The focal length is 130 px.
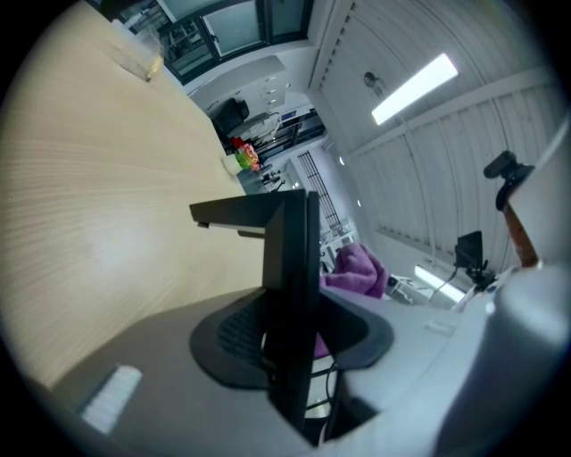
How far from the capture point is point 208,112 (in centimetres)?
137.6

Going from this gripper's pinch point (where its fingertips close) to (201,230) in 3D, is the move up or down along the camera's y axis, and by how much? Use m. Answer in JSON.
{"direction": "up", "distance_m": 0.038}

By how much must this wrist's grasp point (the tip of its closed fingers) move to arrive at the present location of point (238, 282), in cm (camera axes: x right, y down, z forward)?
(-13.9, 10.5, 22.8)

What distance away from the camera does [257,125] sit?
2.632 metres

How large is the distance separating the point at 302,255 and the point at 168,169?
357 millimetres

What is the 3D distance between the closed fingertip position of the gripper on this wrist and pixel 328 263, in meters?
2.923

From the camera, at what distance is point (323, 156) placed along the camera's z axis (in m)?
4.504

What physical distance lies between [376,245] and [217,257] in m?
3.584

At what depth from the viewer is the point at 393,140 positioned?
148.1 centimetres

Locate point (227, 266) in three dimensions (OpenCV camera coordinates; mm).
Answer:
(-156, 112, 331)

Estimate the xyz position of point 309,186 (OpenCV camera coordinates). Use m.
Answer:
(0.796, -1.386, 4.758)

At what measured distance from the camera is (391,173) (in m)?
1.860

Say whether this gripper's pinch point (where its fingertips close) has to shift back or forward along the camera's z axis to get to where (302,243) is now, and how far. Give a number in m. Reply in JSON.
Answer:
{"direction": "back", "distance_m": 0.031}

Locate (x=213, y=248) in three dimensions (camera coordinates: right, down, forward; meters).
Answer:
(-0.183, 0.061, 0.309)

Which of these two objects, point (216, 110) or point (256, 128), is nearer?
point (216, 110)

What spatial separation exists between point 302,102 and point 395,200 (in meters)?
3.176

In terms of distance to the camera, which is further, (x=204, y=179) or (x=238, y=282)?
(x=204, y=179)

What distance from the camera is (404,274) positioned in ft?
7.925

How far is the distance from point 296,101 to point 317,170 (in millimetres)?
2417

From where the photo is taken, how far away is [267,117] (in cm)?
248.2

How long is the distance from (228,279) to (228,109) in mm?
2233

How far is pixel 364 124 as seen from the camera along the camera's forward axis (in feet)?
5.981

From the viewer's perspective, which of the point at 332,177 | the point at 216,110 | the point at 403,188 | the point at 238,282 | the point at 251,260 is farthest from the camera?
the point at 332,177

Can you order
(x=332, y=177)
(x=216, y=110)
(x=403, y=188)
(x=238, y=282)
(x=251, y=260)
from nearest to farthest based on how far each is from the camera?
(x=238, y=282)
(x=251, y=260)
(x=216, y=110)
(x=403, y=188)
(x=332, y=177)

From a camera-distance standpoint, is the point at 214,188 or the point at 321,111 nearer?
the point at 214,188

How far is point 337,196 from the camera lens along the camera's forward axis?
4.616m

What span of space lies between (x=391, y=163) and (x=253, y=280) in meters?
2.522
